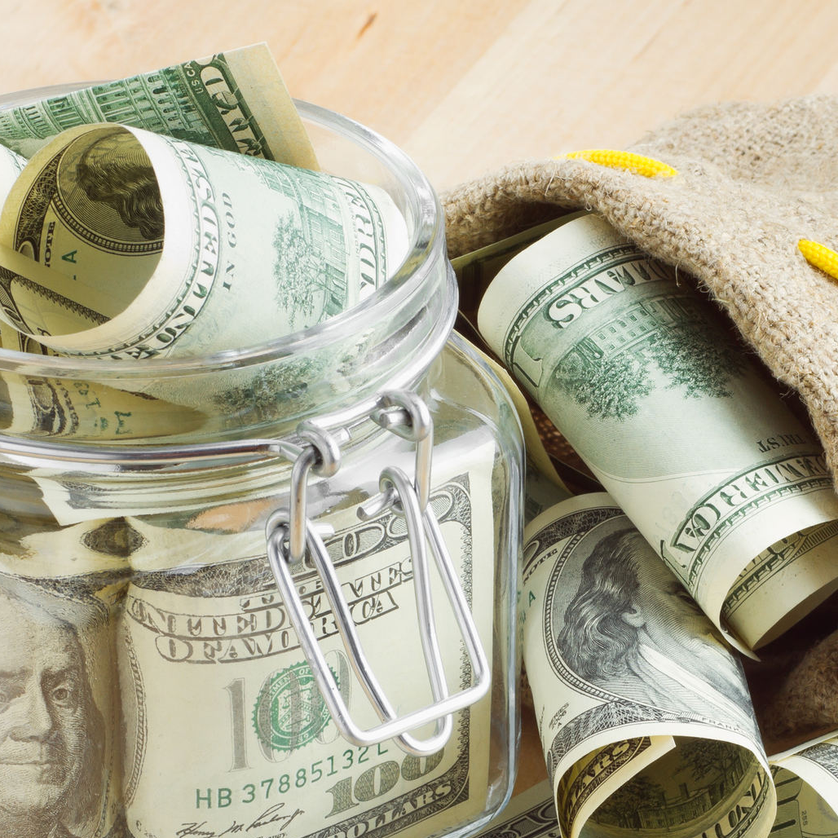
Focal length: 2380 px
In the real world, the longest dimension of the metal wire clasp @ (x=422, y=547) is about 6.2 centimetres.
